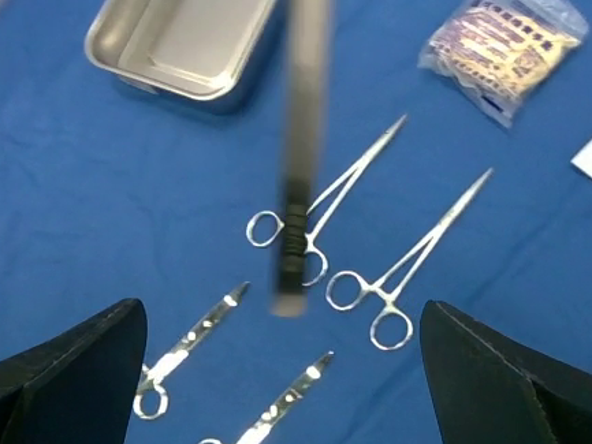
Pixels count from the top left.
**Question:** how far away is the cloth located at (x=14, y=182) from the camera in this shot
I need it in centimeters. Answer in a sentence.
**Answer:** The depth at the cloth located at (x=14, y=182) is 51.4 centimeters.

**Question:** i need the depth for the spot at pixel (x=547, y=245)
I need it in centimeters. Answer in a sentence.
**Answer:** The spot at pixel (x=547, y=245) has a depth from the camera of 38.6 centimeters.

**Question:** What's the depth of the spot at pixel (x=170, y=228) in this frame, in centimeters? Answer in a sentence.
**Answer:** Looking through the camera, the spot at pixel (x=170, y=228) is about 46.1 centimeters away.

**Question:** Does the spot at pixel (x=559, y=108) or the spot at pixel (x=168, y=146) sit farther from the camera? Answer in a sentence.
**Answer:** For the spot at pixel (x=559, y=108) versus the spot at pixel (x=168, y=146), the deeper object is the spot at pixel (x=168, y=146).

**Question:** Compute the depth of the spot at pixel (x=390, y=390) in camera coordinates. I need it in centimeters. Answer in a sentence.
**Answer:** The camera is separated from the spot at pixel (x=390, y=390) by 38.3 centimeters.

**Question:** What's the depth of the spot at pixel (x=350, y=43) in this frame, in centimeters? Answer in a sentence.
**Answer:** In this image, the depth of the spot at pixel (x=350, y=43) is roughly 46.9 centimeters.

